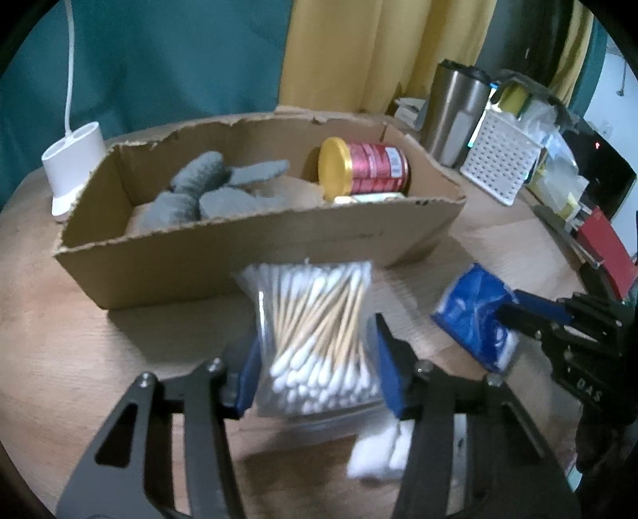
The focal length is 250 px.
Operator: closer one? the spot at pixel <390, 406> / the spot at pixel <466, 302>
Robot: spot at pixel <390, 406>
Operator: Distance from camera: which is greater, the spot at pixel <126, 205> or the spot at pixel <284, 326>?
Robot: spot at pixel <126, 205>
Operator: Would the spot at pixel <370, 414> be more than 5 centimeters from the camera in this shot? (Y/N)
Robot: Y
